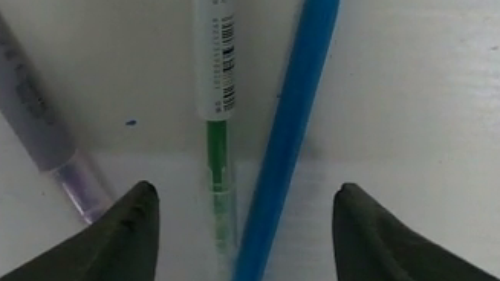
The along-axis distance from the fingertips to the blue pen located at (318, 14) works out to 2.8 centimeters.
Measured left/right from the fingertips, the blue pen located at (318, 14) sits 1.8 centimeters right.
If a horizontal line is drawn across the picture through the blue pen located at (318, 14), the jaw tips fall below it.
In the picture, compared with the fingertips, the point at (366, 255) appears lower.
